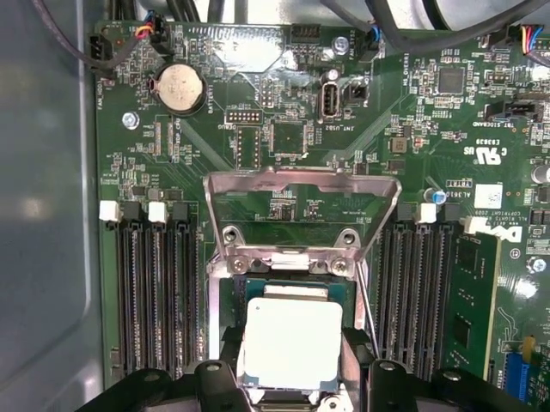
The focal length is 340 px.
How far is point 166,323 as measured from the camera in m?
0.166

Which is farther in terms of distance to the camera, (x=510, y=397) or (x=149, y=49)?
(x=149, y=49)

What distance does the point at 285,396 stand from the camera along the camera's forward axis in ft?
0.532

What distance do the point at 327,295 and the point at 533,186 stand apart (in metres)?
0.113

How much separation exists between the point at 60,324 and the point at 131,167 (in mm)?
73

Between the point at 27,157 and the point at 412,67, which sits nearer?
the point at 27,157

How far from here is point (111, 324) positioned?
16.6 centimetres

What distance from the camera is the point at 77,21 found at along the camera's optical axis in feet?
0.471

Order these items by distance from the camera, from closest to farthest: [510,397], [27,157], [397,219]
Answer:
[510,397]
[27,157]
[397,219]

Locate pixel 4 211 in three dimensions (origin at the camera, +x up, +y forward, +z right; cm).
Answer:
(0.0, 10.7, -8.6)

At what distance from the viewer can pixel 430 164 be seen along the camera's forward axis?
0.161m

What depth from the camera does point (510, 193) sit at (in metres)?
0.163

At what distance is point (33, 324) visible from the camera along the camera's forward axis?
12.2cm

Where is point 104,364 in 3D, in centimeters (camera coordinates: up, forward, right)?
(-7.7, 16.9, -8.6)

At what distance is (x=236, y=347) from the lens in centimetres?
12.6

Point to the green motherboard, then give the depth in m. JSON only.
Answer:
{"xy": [430, 129], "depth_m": 0.159}

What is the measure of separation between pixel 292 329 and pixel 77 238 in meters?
0.103

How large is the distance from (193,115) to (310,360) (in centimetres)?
12.3

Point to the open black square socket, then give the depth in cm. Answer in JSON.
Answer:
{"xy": [240, 296], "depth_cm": 16.2}
